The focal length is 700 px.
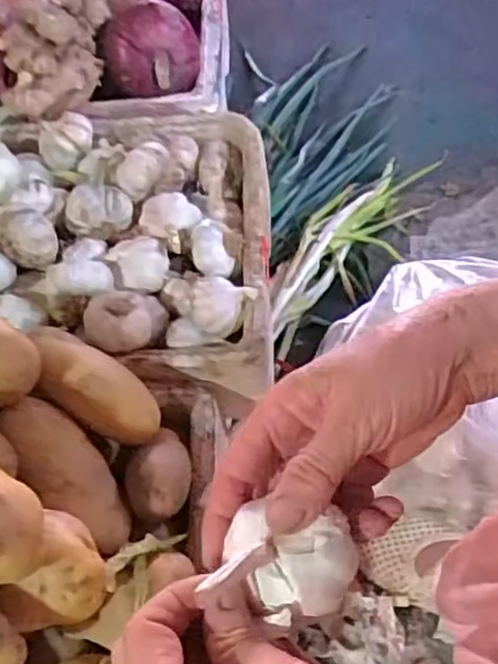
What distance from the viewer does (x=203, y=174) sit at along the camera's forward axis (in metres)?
0.723

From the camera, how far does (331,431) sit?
0.948ft

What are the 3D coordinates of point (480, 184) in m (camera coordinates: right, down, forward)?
(0.335, -0.206, 1.013)

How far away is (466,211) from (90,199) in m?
0.562

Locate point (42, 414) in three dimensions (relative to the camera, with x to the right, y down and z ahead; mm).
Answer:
(-148, 63, 521)

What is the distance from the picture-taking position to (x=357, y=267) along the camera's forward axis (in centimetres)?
94.7

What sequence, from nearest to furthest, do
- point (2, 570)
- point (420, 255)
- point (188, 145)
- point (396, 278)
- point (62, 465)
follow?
point (2, 570), point (62, 465), point (188, 145), point (396, 278), point (420, 255)

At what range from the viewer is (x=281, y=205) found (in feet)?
3.284

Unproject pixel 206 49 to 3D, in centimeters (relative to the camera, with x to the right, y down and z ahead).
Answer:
(-4.0, -29.5, 81.1)

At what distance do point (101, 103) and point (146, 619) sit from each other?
62.8 centimetres

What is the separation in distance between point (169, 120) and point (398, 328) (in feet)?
1.680

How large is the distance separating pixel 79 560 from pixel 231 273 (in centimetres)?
30.8

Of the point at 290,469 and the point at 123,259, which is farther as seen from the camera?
the point at 123,259

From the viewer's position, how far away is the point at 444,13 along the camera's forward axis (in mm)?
1377

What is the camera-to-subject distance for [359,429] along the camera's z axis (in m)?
0.289

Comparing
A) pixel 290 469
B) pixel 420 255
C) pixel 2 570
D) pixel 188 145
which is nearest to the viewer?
pixel 290 469

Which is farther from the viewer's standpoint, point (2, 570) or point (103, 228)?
point (103, 228)

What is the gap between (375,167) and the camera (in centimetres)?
105.0

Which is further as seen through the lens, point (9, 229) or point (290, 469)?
point (9, 229)

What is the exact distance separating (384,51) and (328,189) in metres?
0.338

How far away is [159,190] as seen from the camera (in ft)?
2.222

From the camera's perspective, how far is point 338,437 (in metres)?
0.288

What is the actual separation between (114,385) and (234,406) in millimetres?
142
